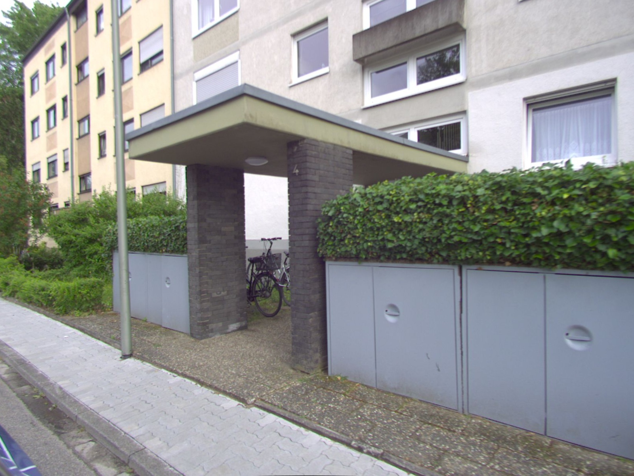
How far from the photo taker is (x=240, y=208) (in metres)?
5.55

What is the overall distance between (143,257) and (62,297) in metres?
1.46

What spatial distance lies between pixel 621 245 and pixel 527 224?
0.50 meters

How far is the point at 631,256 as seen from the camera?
2.27 metres

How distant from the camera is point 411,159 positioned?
5373 millimetres

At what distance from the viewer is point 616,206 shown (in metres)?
2.32

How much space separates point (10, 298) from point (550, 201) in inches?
431

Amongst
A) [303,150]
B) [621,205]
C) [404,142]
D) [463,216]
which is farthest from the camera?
[404,142]

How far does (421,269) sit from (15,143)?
37902 millimetres

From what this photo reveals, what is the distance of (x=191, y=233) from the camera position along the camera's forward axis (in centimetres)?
512

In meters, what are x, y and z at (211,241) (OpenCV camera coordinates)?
(-1.39, 0.04, 5.18)

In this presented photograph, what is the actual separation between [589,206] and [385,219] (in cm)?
140

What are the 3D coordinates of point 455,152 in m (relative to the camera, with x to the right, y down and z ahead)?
(2.33, -1.41, 6.73)

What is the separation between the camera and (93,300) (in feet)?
23.1

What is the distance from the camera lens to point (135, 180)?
50.8 feet

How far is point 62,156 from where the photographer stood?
21.2 meters

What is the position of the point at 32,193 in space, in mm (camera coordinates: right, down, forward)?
(-9765, -1468, 13361)

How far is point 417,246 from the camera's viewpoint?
3107 mm

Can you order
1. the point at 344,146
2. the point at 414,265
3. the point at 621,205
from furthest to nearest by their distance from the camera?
1. the point at 344,146
2. the point at 414,265
3. the point at 621,205

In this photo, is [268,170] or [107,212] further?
[107,212]

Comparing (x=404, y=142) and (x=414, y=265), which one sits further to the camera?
(x=404, y=142)

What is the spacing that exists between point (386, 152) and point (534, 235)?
101 inches

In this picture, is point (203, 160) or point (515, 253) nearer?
point (515, 253)
